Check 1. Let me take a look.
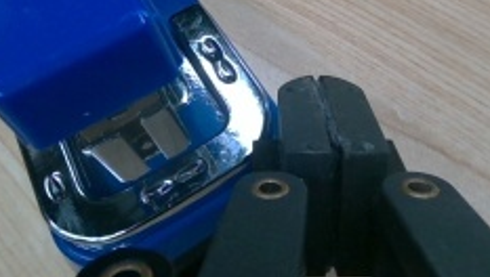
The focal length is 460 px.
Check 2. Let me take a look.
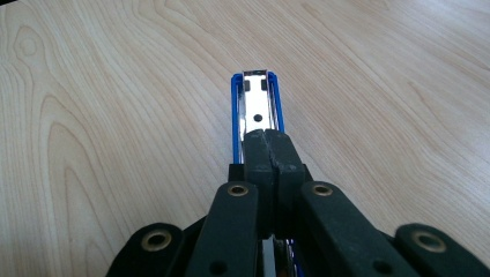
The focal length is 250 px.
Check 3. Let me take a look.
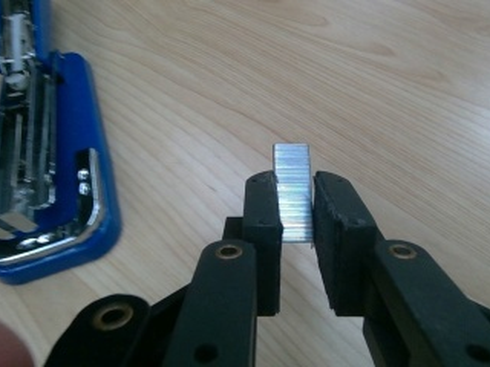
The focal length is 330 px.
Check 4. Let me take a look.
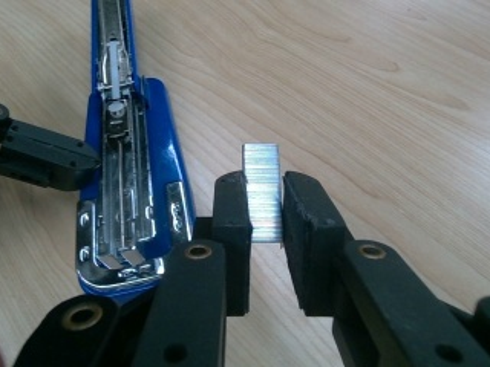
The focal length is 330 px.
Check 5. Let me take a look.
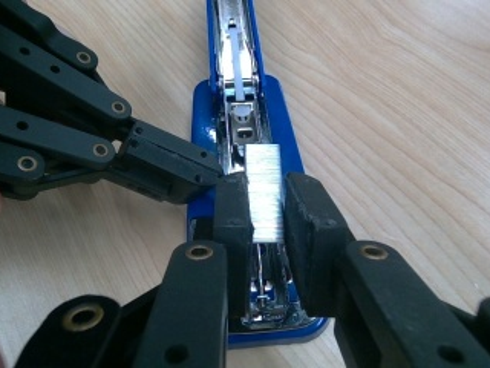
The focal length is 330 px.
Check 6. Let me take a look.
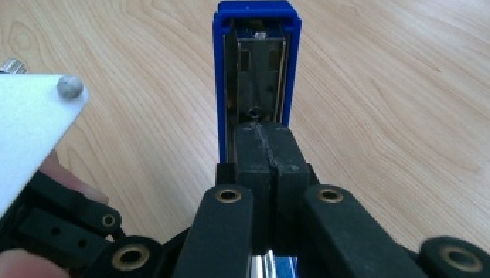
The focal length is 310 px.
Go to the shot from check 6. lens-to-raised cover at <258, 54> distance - 10.6 centimeters
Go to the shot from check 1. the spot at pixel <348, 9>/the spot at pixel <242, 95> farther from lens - The spot at pixel <348, 9>
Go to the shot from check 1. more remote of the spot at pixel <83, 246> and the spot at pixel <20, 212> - The spot at pixel <20, 212>
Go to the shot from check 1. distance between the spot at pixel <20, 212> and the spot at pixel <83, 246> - 3.0 centimeters
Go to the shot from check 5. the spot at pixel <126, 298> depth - 14.1 centimeters
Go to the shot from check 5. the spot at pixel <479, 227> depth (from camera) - 15.1 centimeters
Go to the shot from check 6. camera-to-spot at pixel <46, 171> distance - 12.0 centimeters
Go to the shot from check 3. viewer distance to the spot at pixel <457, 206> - 14.7 centimeters
